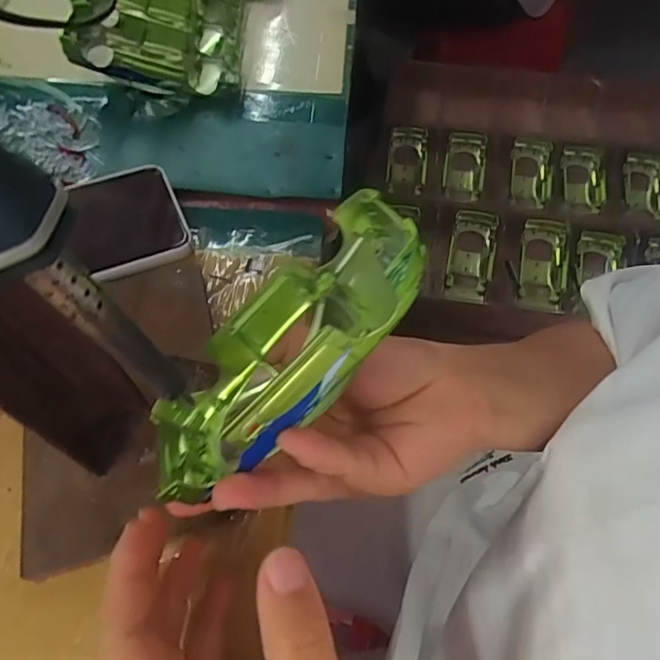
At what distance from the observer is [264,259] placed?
0.323 metres

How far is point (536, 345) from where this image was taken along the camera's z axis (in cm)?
30.4

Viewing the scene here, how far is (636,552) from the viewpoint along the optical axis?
172 millimetres

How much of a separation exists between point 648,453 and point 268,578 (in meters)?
0.146

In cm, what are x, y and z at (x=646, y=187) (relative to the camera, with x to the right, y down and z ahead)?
(43.0, -19.4, 68.4)

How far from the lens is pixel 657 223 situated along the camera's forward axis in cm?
63.3

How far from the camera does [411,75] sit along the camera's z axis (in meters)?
0.801

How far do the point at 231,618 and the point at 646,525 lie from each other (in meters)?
0.164

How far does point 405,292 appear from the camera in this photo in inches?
6.30

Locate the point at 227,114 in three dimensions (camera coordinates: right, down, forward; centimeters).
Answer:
(-8.0, -16.9, 39.5)

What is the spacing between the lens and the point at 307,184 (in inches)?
13.96

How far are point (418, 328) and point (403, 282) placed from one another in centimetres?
44.9

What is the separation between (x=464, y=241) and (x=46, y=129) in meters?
0.464

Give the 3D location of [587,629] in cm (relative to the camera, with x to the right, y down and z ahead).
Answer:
(9.1, 10.6, 17.8)

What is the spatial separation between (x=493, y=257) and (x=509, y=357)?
14.78 inches

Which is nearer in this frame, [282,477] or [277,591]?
[277,591]

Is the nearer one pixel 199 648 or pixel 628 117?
pixel 199 648

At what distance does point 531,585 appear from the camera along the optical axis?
0.208 metres

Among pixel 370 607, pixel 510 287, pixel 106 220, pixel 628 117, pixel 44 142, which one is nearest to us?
pixel 106 220

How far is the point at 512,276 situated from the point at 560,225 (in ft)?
0.281

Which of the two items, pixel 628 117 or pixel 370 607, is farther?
pixel 628 117

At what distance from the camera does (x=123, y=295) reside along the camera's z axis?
287 mm

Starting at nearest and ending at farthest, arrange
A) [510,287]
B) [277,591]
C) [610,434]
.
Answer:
[277,591], [610,434], [510,287]
